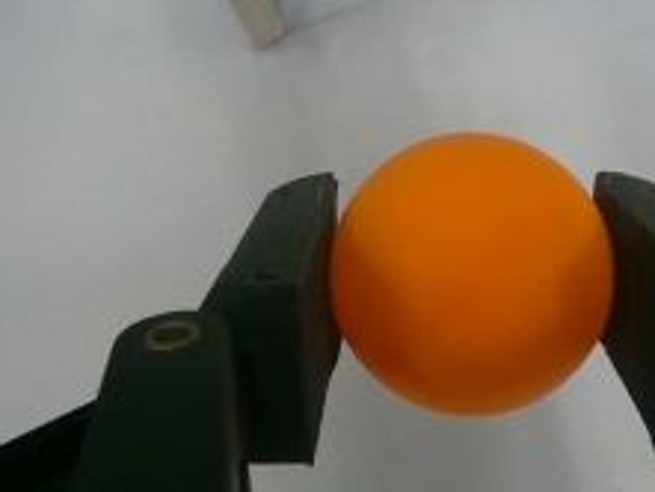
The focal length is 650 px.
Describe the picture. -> A dark gripper holds a smooth orange ball between its two jaws above a plain pale grey surface.
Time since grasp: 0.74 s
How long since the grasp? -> 0.74 s
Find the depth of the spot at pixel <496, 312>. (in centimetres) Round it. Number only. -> 8
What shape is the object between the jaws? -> It is round, like a sphere.
